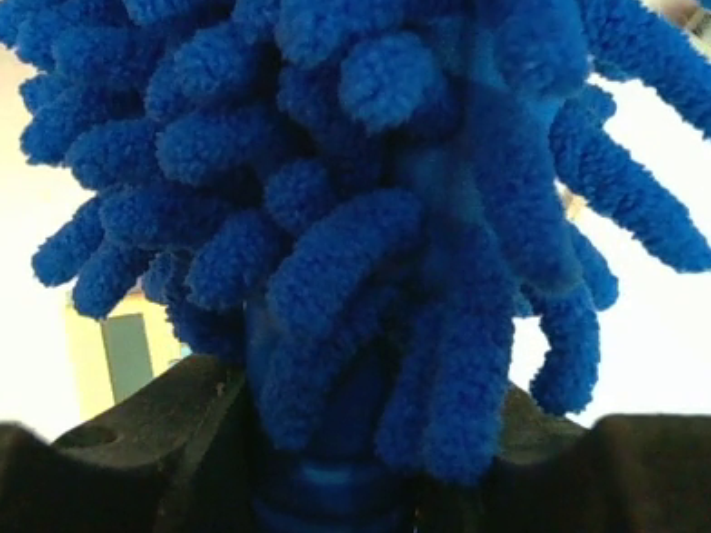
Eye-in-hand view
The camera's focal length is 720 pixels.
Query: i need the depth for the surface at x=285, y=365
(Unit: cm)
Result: Around 8.8 centimeters.
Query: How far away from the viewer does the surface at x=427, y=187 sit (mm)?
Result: 79 millimeters, roughly.
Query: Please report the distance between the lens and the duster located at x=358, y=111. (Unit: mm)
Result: The duster located at x=358, y=111 sits about 70 millimeters away.
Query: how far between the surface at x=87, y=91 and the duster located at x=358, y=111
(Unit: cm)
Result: ~4.3 centimeters
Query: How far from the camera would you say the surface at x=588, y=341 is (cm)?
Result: 8.6 centimeters.
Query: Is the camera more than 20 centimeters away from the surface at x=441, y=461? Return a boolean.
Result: False
